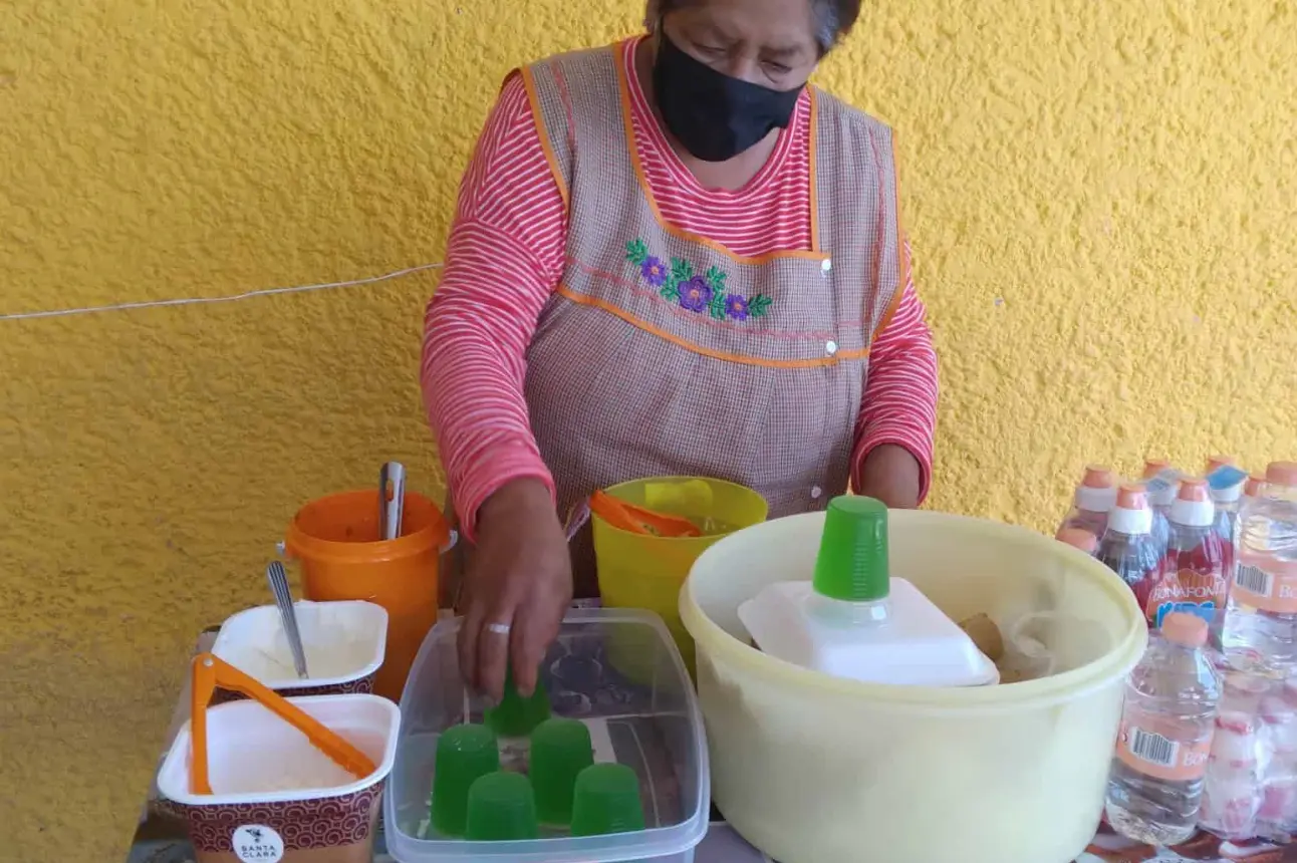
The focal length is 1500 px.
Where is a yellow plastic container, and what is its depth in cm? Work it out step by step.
Position in the image: (661, 555)
Edges: (608, 650), (712, 480)
Span in the image = sqrt((712 - 608)^2 + (650 - 480)^2) = 199 px
Physical span ≈ 15.7 cm
Depth = focal length * physical span / span in the image = 1500 * 15.7 / 199 = 118.3 cm
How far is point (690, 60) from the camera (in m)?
1.275
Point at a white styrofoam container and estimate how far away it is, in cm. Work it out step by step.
Position in the image: (865, 637)
Edges: (738, 612), (993, 663)
Span in the image = sqrt((993 - 738)^2 + (663 - 612)^2) = 260 px
Physical span ≈ 16.8 cm
Depth = focal length * physical span / span in the image = 1500 * 16.8 / 260 = 96.9 cm
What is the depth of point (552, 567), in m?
1.085
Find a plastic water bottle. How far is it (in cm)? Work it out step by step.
Position in the image: (1163, 737)
Edges: (1145, 842), (1187, 614)
Span in the image = sqrt((1187 - 1145)^2 + (842 - 614)^2) = 232 px
Physical span ≈ 16.0 cm
Depth = focal length * physical span / span in the image = 1500 * 16.0 / 232 = 103.4 cm
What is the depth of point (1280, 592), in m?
1.097
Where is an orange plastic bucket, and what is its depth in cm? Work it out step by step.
Position in the image: (372, 566)
Edges: (328, 497), (419, 644)
Span in the image = sqrt((419 - 328)^2 + (644 - 497)^2) = 173 px
Physical span ≈ 13.6 cm
Depth = focal length * physical span / span in the image = 1500 * 13.6 / 173 = 117.9 cm
